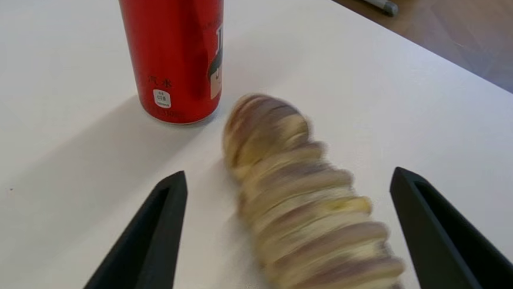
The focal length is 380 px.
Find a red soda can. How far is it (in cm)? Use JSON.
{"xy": [174, 50], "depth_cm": 20.6}
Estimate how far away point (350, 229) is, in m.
0.168
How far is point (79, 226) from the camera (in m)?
0.206
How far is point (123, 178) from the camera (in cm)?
22.8
